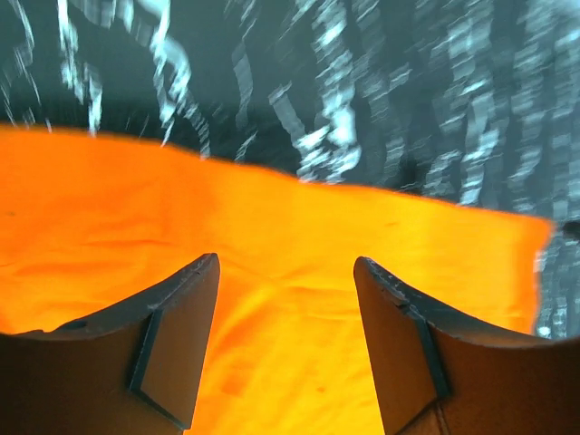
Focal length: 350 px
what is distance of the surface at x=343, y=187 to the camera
About 293 mm.
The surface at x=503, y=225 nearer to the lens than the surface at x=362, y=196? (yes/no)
No.
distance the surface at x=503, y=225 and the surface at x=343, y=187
About 261 mm.
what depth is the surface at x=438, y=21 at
About 336 mm.
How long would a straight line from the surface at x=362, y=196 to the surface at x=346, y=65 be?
About 107 mm.
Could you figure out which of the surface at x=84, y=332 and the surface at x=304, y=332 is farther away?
The surface at x=304, y=332.
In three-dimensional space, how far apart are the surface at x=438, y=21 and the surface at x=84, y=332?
About 387 mm.
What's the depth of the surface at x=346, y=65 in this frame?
About 283 mm.
